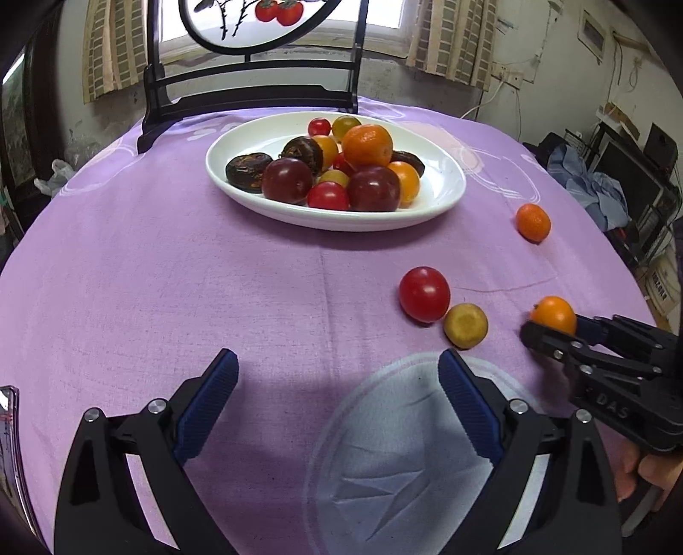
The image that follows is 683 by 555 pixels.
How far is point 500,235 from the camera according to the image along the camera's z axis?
8.90 inches

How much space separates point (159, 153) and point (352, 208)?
299mm

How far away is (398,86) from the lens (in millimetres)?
815

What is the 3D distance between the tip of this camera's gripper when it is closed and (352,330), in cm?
1.8

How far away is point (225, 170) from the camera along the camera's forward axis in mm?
203

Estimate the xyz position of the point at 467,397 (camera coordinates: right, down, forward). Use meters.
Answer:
(0.049, 0.044, 0.084)

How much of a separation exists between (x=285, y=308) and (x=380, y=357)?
0.06 meters

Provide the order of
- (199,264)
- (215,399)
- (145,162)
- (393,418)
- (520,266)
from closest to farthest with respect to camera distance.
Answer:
(215,399) → (393,418) → (199,264) → (520,266) → (145,162)

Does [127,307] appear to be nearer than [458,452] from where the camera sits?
No

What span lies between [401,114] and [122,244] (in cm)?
48.9

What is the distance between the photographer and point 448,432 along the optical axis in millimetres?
111

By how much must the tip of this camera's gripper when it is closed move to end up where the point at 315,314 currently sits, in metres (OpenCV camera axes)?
(-0.013, -0.016, 0.018)

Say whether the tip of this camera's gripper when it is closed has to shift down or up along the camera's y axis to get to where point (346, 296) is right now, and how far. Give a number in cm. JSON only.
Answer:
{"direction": "up", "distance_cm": 2.6}

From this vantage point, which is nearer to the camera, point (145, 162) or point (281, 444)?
point (281, 444)

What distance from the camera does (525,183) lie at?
1.022 feet

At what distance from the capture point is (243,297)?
0.491 ft

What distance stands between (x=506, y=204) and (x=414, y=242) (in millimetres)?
175

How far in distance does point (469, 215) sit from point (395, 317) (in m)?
0.16

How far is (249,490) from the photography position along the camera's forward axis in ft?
0.28

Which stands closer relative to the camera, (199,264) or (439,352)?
(439,352)

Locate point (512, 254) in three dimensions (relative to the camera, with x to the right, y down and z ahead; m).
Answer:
(0.167, -0.026, 0.209)

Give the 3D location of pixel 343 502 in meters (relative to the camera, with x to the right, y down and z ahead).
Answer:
(0.003, 0.100, 0.087)

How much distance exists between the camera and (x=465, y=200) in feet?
0.84

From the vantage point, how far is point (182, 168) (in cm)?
24.1

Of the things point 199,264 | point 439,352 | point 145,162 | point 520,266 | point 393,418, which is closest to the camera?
point 393,418

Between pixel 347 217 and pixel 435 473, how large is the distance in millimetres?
150

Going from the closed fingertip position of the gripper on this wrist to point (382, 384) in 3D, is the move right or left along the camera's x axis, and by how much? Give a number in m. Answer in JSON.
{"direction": "right", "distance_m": 0.023}
